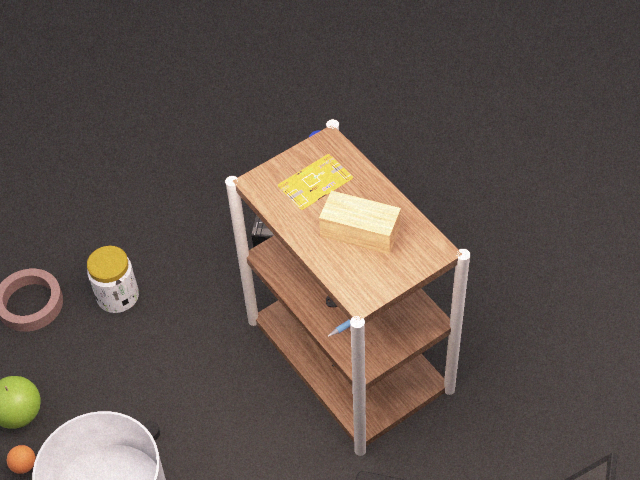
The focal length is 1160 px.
Distance of the card at pixel (315, 181) from the lens? In centimeters, please. No need to be exact.
151 centimeters
Given 80 centimeters, is the jar at pixel (112, 279) nearer the camera than that?
No
Give the 3D distance separating the surface at (332, 384) and the jar at pixel (112, 279). In centimeters, please. No need to be exact.
37 centimeters
Determine whether the ball at pixel (21, 459) is positioned at a distance of less than 400 centimeters from the camera.
Yes
Depth of the surface at (332, 384) from the viewer? In centimeters, please. No need to be exact.
170 centimeters
